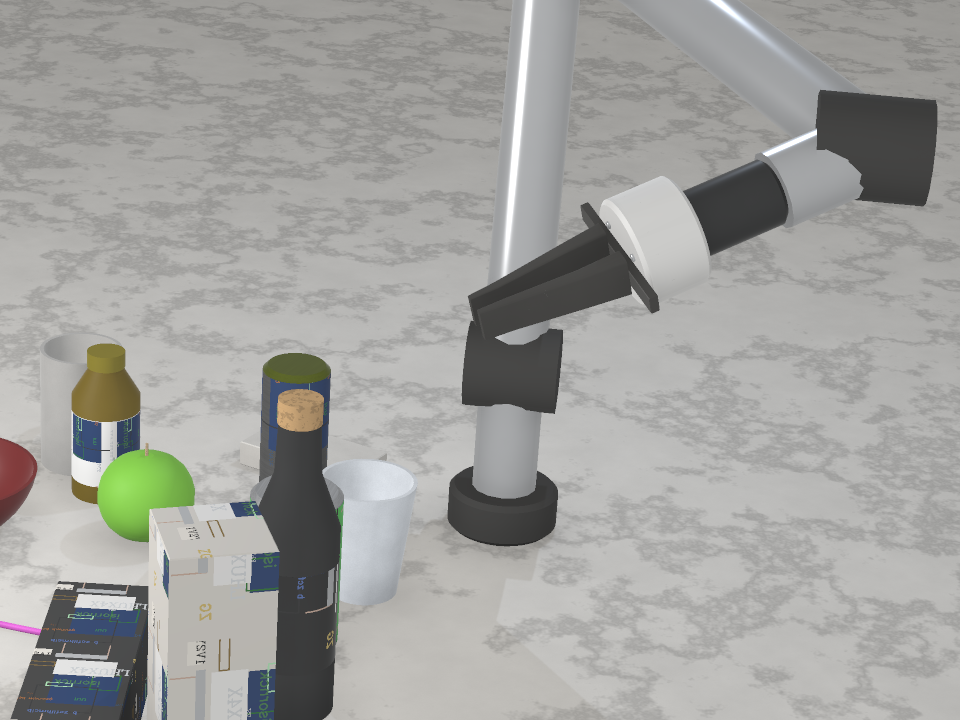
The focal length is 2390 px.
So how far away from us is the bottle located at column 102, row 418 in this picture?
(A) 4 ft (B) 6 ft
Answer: (B)
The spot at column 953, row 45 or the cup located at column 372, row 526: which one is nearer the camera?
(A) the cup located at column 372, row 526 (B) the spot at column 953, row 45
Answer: (A)
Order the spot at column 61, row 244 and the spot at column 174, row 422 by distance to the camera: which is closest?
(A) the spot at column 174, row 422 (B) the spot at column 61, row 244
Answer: (A)
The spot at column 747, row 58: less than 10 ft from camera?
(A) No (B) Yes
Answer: (B)
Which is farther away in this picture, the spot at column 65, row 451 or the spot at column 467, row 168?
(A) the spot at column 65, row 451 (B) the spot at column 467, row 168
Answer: (B)
